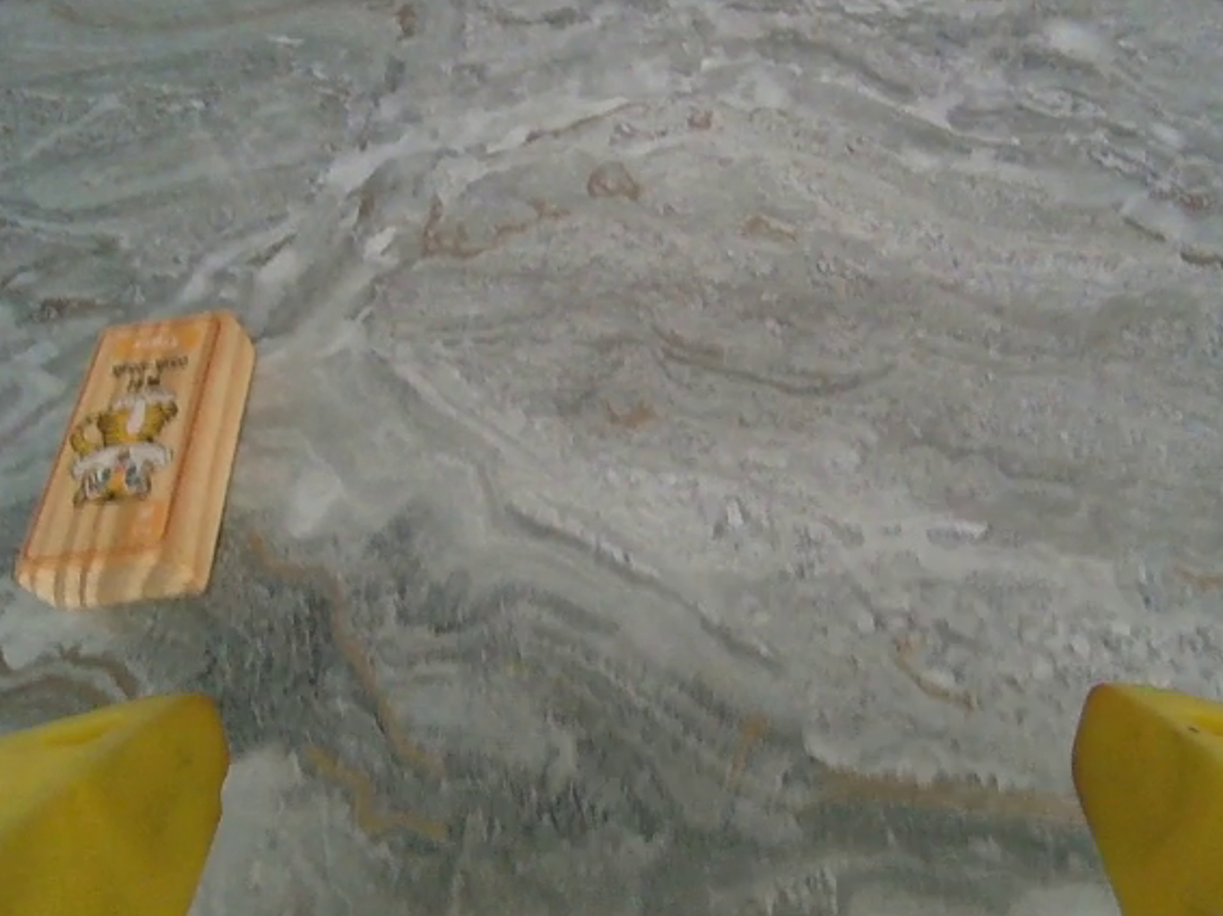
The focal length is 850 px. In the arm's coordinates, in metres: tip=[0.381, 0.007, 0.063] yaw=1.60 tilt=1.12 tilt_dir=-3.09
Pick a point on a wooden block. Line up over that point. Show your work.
Wooden block: at (139, 459)
Spot straight below the gripper: (662, 837)
Offset right in the image: about -0.099 m
Offset up in the image: about 0.065 m
Image right, in the arm's axes = (cos(yaw), sin(yaw)) = (cos(1.60), sin(1.60)) = (-0.029, 1.000)
Image up, in the arm's axes = (-sin(yaw), cos(yaw)) = (-1.000, -0.029)
Move = offset right * image right + offset up * image up = -0.099 * (-0.029, 1.000) + 0.065 * (-1.000, -0.029) = (-0.062, -0.101) m
New position = tip + move = (0.381, 0.007) + (-0.062, -0.101) = (0.319, -0.094) m
Length of the move = sqrt((-0.062)^2 + (-0.101)^2) = 0.119 m
Lined up to begin with (within 0.02 m)? 0.119 >= 0.02, so no
